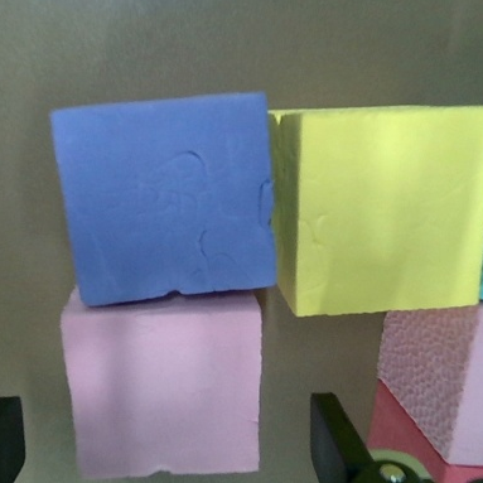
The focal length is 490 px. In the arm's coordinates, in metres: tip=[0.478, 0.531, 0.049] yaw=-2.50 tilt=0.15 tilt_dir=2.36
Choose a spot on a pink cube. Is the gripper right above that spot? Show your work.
Pink cube: at (164, 382)
Going straight down, the gripper lands at: (167, 400)
Error right in the picture: about -0.001 m
Error up in the picture: about 0.014 m
Picture right, in the arm's axes = (cos(yaw), sin(yaw)) = (cos(-2.50), sin(-2.50)) = (-0.801, -0.598)
Picture up, in the arm's axes = (-sin(yaw), cos(yaw)) = (0.598, -0.801)
Move = error right * picture right + error up * picture up = -0.001 * (-0.801, -0.598) + 0.014 * (0.598, -0.801) = (0.009, -0.011) m
Goal = tip + move = (0.478, 0.531) + (0.009, -0.011) = (0.487, 0.520) m
Length of the move = sqrt(0.009^2 + (-0.011)^2) = 0.014 m
Lined up (within 0.02 m)? 0.014 < 0.02, so yes
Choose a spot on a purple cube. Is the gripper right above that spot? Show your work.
Purple cube: at (160, 197)
Going straight down, the gripper lands at: (167, 400)
Error right in the picture: about 0.000 m
Error up in the picture: about 0.072 m
Picture right, in the arm's axes = (cos(yaw), sin(yaw)) = (cos(-2.50), sin(-2.50)) = (-0.801, -0.598)
Picture up, in the arm's axes = (-sin(yaw), cos(yaw)) = (0.598, -0.801)
Move = error right * picture right + error up * picture up = 0.000 * (-0.801, -0.598) + 0.072 * (0.598, -0.801) = (0.043, -0.058) m
Goal = tip + move = (0.478, 0.531) + (0.043, -0.058) = (0.521, 0.473) m
Length of the move = sqrt(0.043^2 + (-0.058)^2) = 0.072 m
Lined up (within 0.02 m)? 0.072 >= 0.02, so no
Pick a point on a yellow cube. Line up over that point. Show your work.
Yellow cube: at (384, 207)
Going straight down, the gripper lands at: (167, 400)
Error right in the picture: about 0.065 m
Error up in the picture: about 0.067 m
Picture right, in the arm's axes = (cos(yaw), sin(yaw)) = (cos(-2.50), sin(-2.50)) = (-0.801, -0.598)
Picture up, in the arm's axes = (-sin(yaw), cos(yaw)) = (0.598, -0.801)
Move = error right * picture right + error up * picture up = 0.065 * (-0.801, -0.598) + 0.067 * (0.598, -0.801) = (-0.012, -0.093) m
Goal = tip + move = (0.478, 0.531) + (-0.012, -0.093) = (0.466, 0.438) m
Length of the move = sqrt((-0.012)^2 + (-0.093)^2) = 0.094 m
Lined up before the move (within 0.02 m)? 0.094 >= 0.02, so no
